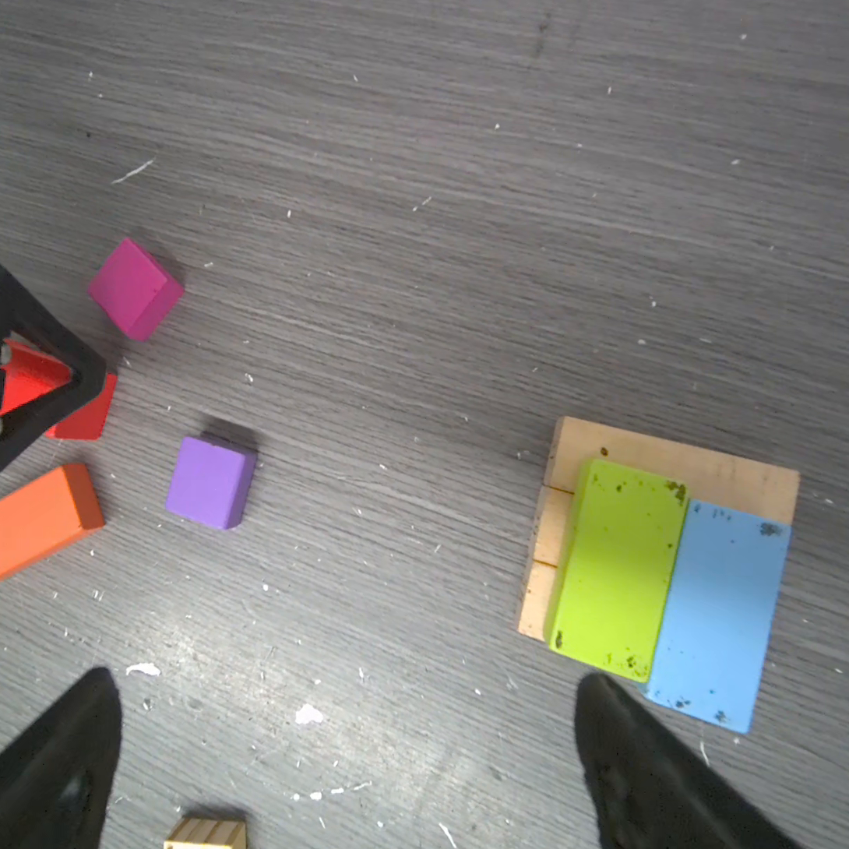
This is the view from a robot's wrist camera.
### Which way would a fan aimed from the light blue rectangular block at <734, 545> at the orange block at <49, 513> push the air, left or right as seen by the camera?
left

### If x-coordinates increased from the right edge toward the left edge, would the green block at <605, 614> have a lower x-coordinate than the light blue rectangular block at <734, 545>?
no

### In a 1x2 grid whose cells are indexed by increasing x, which cell contains the green block at <605, 614>, column 1 or column 0?
column 1

### If the image centre were the origin and the x-axis pointed left, would the orange block at <49, 513>'s x value be negative or positive?
positive

